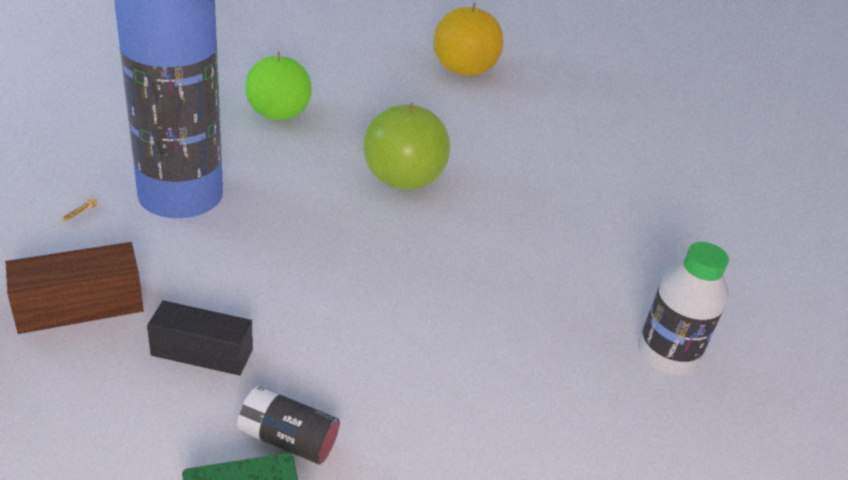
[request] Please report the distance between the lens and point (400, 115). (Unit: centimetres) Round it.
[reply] 81 centimeters.
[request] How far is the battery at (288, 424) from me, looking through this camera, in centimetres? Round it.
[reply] 58 centimeters.
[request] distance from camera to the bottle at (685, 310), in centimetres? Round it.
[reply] 65 centimeters.
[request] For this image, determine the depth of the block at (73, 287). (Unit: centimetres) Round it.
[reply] 64 centimeters.
